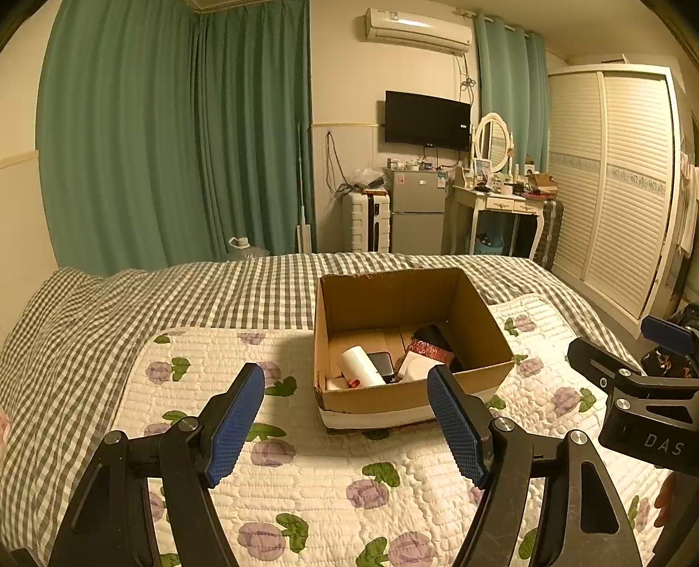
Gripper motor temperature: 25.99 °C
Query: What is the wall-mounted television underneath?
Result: The television is under the white air conditioner.
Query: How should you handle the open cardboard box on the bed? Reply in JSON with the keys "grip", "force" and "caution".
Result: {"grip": "hold one of the side walls near the rim", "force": "gentle to moderate, so the cardboard isn't crushed", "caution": "keep it upright so the things inside don't fall out"}
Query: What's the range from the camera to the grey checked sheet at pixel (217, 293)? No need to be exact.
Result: 51 centimeters
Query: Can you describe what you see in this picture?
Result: Your view shows a bedroom with an open cardboard box of assorted items on a bed with a floral quilt, with green curtains, a television, a fridge, a dressing table and a white wardrobe in the background.
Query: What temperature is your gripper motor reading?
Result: My gripper motor is reading 25.99 °C.
